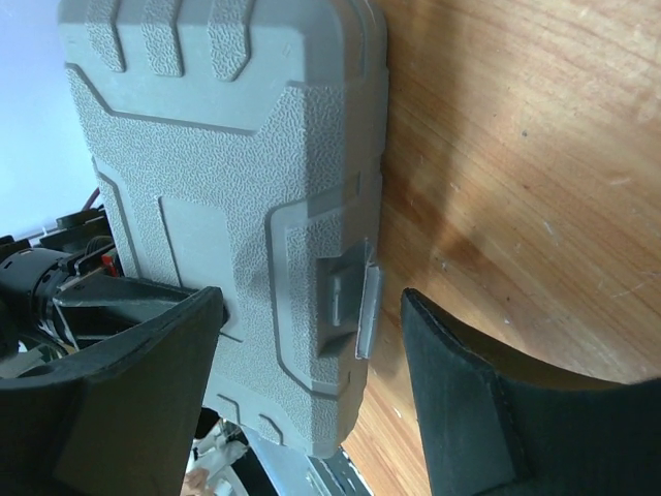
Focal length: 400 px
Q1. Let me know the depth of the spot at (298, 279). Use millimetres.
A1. 140

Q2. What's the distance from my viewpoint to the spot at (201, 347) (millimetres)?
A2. 123

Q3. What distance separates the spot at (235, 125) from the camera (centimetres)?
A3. 12.2

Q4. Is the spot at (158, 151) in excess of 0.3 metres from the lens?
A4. No

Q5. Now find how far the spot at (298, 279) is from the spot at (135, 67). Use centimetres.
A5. 8.8

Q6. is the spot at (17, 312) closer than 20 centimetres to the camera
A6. No

